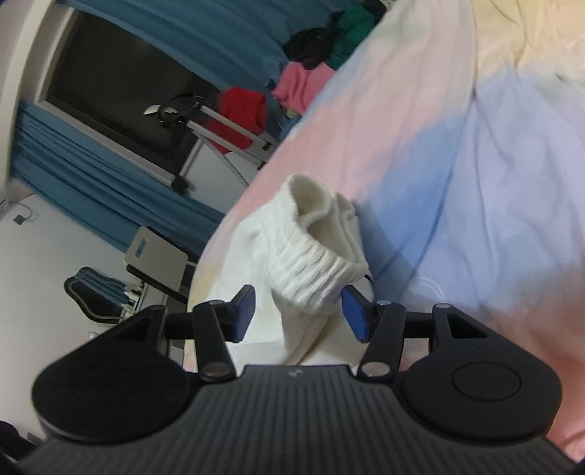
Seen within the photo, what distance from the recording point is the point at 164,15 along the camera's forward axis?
3.582 feet

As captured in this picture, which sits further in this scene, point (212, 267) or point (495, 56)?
point (212, 267)

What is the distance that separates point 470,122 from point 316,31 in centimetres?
129.5

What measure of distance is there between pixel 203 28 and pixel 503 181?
1.695 meters

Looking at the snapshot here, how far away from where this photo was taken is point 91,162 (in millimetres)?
1502

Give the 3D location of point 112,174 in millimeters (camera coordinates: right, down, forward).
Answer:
(-1310, -381, 1572)

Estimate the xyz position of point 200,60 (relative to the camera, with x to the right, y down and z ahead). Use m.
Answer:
(-0.575, -0.990, 1.314)

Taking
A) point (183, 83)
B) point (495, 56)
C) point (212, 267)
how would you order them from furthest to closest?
point (183, 83) > point (212, 267) > point (495, 56)

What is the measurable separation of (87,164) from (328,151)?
1.932 meters

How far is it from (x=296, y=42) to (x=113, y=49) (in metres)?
1.275

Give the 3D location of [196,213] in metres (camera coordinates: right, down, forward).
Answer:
(-0.726, -0.102, 1.851)

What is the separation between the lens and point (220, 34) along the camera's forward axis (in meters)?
1.254

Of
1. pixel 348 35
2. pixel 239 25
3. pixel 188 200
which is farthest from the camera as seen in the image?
pixel 188 200

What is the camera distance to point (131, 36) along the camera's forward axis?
1226 millimetres

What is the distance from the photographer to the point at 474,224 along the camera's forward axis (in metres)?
0.178

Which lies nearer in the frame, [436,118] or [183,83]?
[436,118]

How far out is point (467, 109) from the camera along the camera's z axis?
224 millimetres

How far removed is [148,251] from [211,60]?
115.8 cm

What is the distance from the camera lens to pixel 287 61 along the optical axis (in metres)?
1.376

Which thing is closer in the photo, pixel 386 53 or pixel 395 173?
pixel 395 173

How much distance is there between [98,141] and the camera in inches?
60.23

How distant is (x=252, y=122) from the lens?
1.315 metres

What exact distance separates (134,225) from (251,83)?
135.6 centimetres
